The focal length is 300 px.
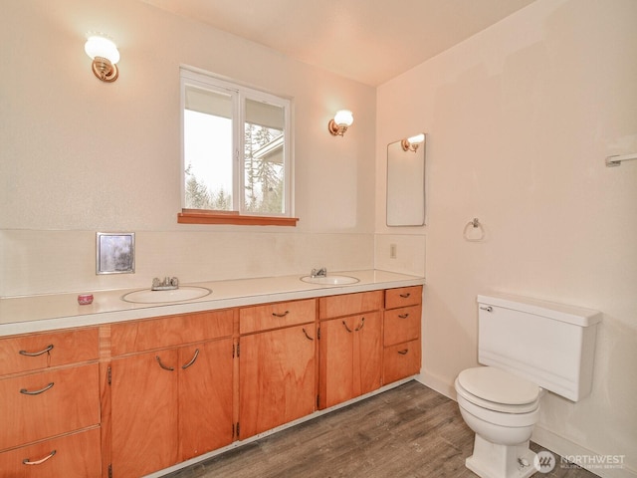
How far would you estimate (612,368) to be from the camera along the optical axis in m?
1.49

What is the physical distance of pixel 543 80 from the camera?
1.73m

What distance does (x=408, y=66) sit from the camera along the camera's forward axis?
2488mm

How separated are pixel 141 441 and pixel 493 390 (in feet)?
5.47

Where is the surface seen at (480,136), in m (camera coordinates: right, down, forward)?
(1.10, -0.70, 2.05)

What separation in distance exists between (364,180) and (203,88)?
1.52 metres

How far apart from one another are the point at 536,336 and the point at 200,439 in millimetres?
1823

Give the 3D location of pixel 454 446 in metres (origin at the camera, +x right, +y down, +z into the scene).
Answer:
(0.77, 1.18, 1.71)

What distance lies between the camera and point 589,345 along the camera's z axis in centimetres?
149

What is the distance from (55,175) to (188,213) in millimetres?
684

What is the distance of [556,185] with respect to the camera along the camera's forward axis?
1678 millimetres

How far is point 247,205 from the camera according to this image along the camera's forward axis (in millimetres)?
2225

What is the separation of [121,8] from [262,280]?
1833 mm

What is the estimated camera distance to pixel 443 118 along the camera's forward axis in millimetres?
2283

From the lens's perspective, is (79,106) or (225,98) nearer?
(79,106)

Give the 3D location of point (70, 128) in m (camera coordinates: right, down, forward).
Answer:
(-1.36, -0.60, 1.64)

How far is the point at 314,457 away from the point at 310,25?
2.61m

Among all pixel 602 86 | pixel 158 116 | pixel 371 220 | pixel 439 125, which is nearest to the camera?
pixel 602 86

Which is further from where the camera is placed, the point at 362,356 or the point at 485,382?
the point at 362,356

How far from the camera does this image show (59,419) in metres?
1.21

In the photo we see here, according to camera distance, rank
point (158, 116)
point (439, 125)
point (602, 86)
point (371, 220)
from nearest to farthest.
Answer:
1. point (602, 86)
2. point (158, 116)
3. point (439, 125)
4. point (371, 220)

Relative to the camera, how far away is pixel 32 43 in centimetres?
155

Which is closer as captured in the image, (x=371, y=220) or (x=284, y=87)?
(x=284, y=87)
